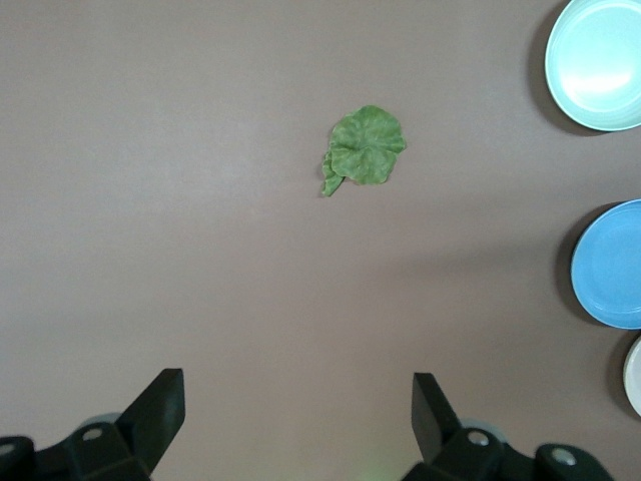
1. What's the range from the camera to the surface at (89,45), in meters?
Its depth is about 0.556 meters.
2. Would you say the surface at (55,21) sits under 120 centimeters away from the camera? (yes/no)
yes
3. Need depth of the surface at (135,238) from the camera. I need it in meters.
The depth is 0.594 meters.
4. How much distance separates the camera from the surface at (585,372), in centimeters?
Looks like 59.8 centimeters.
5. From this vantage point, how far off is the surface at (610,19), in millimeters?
The surface at (610,19) sits about 526 millimeters away.
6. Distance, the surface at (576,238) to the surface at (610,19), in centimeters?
Just about 30.2 centimeters.
